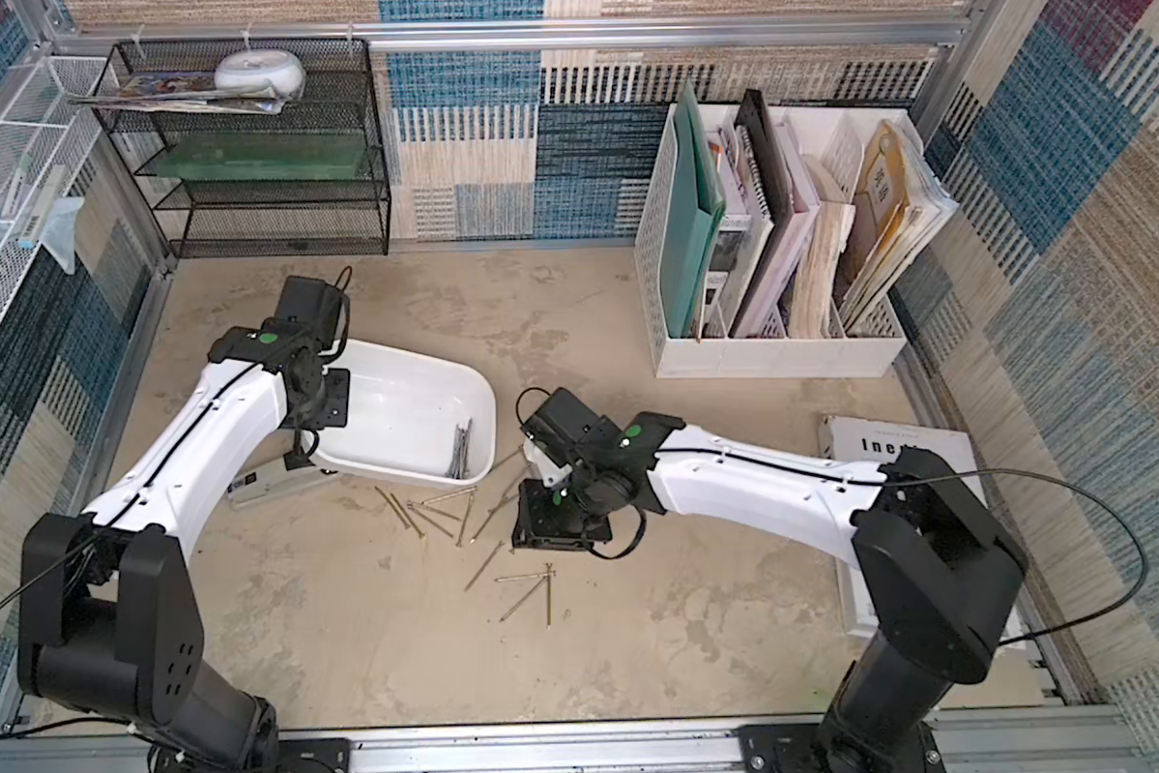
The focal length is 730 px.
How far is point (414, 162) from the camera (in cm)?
114.2
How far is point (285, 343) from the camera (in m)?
0.624
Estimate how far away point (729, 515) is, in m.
0.578
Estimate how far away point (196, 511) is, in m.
0.497
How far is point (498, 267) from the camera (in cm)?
120.2
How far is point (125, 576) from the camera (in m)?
0.431
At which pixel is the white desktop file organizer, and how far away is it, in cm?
(757, 228), 89.4 cm
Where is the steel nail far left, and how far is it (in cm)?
(378, 490), 95.0 cm
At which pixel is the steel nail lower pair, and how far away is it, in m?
(549, 570), 0.886 m
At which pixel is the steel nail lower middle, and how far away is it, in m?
(494, 551), 0.904 m
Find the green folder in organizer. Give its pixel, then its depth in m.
(692, 214), 0.833 m
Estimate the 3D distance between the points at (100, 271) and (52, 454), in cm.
28.0
